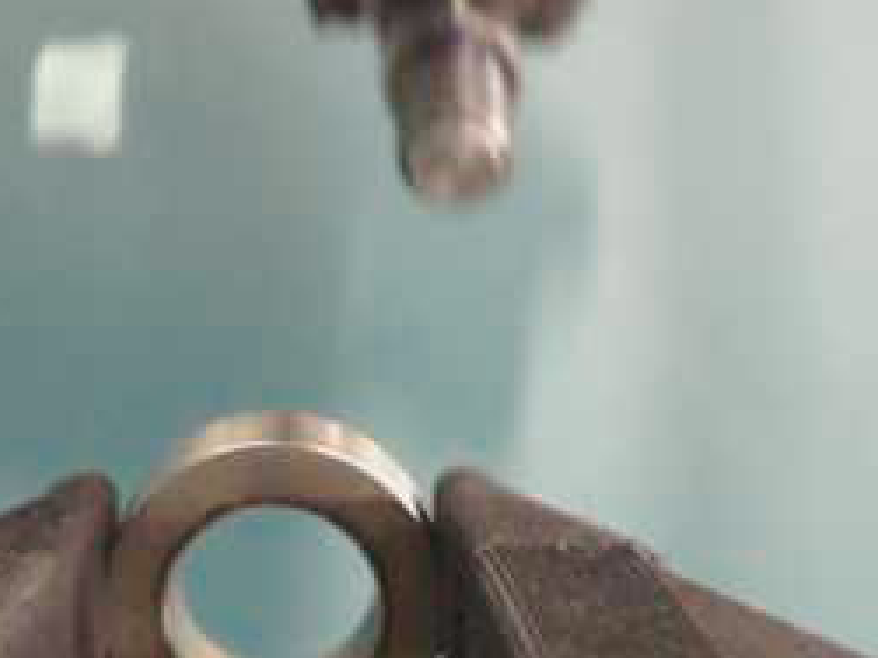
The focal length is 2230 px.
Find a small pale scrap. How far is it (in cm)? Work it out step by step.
Pixel: (75, 71)
Edge pixels: (33, 94), (124, 94)
Apparent size = 124 − 33 = 91 px
Actual size ≈ 1.2 cm
Distance = focal length × actual size / apparent size = 2230 × 1.2 / 91 = 29.4 cm
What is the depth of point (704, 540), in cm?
28.8
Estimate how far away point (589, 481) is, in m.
0.290
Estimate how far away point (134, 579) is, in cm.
15.9
